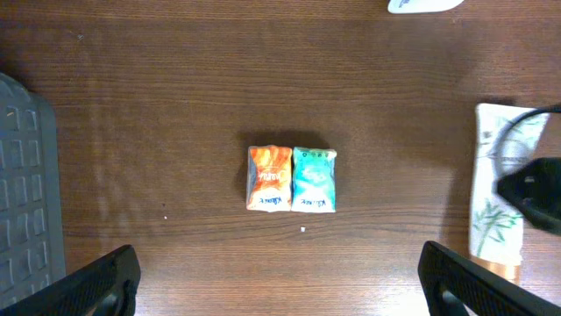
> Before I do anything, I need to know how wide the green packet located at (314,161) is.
4.8 cm
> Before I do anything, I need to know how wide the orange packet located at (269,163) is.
5.0 cm
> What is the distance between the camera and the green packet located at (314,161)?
32.5 cm
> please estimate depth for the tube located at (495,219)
36.3 cm
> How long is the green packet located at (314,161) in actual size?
7.2 cm
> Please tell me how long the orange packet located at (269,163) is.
7.6 cm
